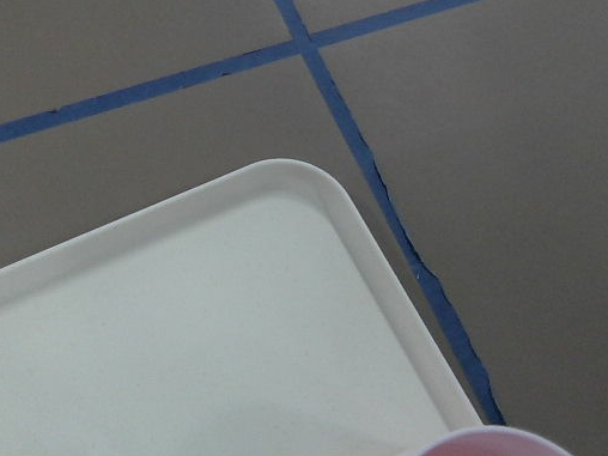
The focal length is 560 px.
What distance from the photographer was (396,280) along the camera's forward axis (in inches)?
9.90

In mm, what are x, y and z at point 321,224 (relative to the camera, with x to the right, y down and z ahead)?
(8, -2, 265)

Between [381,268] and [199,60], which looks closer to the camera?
[381,268]

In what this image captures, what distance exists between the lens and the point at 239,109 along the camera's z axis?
0.287 m

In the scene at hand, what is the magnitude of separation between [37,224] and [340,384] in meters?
0.154

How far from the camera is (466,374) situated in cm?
24.9

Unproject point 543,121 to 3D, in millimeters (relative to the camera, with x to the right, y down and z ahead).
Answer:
(132, -58, 300)

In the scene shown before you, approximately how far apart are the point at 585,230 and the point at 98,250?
0.774ft

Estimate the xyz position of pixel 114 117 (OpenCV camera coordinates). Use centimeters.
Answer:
(-9.4, -5.5, 27.9)

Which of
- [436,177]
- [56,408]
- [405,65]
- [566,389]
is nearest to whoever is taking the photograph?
[56,408]

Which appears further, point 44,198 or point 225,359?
point 44,198

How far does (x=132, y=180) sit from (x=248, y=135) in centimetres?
6.0

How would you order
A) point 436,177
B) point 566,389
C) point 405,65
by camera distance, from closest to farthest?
point 566,389 < point 436,177 < point 405,65

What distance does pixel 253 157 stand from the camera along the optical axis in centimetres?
27.8

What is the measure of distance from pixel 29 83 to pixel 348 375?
0.212 meters

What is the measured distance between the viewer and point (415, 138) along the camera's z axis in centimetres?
29.0

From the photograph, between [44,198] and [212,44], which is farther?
[212,44]

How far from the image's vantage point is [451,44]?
31.3 centimetres

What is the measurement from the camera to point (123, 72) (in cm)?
28.8

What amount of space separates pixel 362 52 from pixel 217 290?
0.154 meters

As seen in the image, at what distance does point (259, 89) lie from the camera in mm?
292

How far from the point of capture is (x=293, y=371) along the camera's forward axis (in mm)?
241

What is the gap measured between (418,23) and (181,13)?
0.438 feet
